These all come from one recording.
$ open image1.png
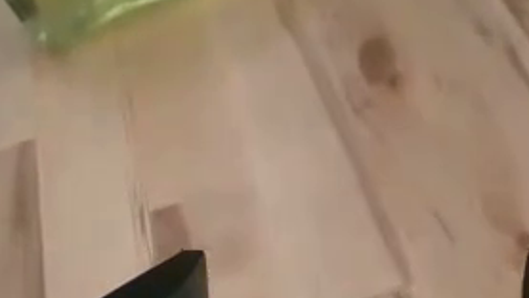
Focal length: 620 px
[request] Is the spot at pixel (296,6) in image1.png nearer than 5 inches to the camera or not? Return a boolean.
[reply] False
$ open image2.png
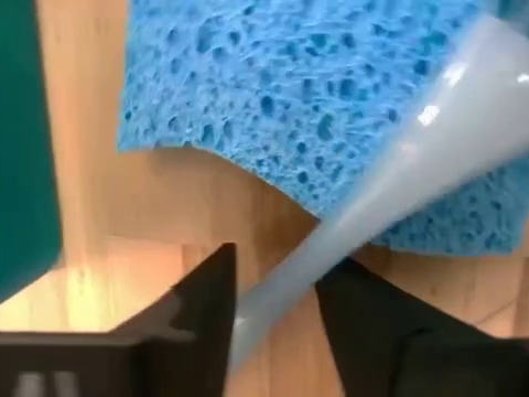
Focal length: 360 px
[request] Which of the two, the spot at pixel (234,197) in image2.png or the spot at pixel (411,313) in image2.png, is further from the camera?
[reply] spot at pixel (234,197) in image2.png
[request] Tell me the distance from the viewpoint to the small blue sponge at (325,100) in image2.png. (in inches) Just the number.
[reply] 3.2
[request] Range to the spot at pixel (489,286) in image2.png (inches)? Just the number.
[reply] 3.6
